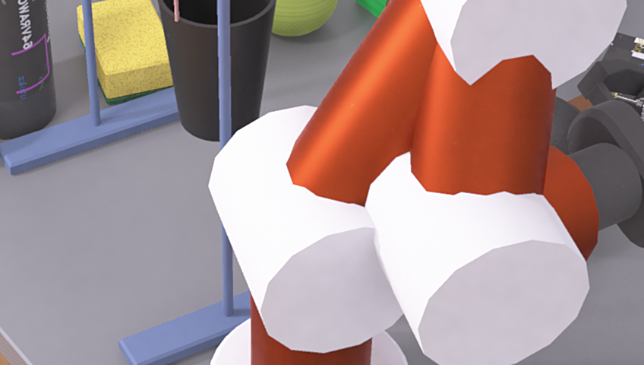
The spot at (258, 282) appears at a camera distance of 3.5 ft.
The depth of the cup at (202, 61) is 4.0 ft.
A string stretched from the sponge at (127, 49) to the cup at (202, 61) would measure 0.9 ft.
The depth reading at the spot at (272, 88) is 4.9 ft.
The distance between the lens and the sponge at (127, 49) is 4.8 ft.
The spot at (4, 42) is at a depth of 4.5 ft.
